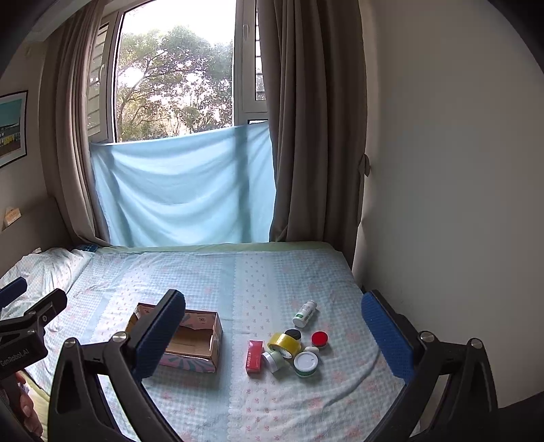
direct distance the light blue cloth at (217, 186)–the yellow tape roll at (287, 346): 97.7 centimetres.
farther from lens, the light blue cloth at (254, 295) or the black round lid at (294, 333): The light blue cloth.
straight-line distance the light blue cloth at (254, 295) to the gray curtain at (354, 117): 94.3 centimetres.
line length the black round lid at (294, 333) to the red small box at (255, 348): 13.3 centimetres.
